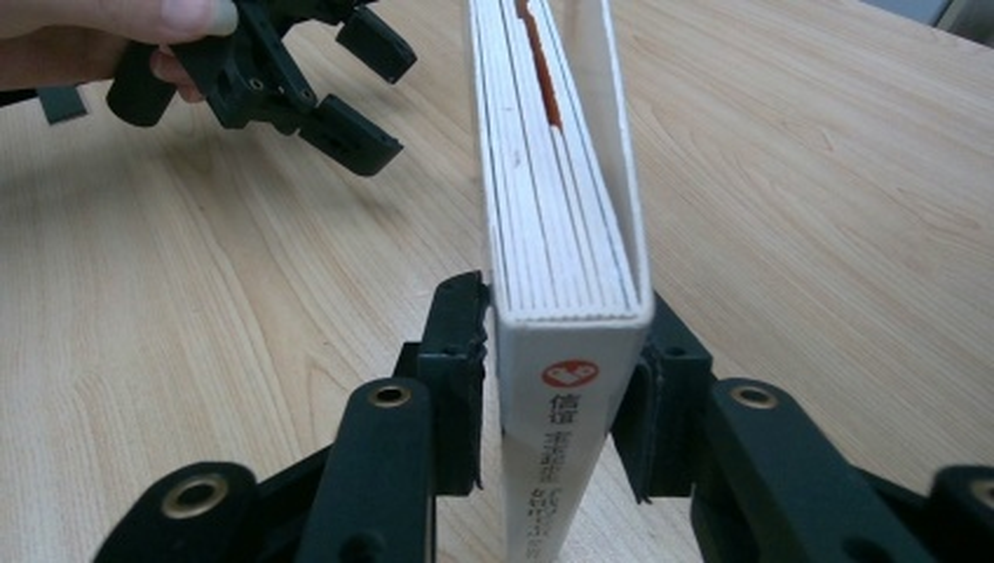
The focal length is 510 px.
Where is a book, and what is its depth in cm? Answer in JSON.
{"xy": [556, 163], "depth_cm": 7.6}
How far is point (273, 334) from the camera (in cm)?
20.4
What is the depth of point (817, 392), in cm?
18.5
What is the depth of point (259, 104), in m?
0.190
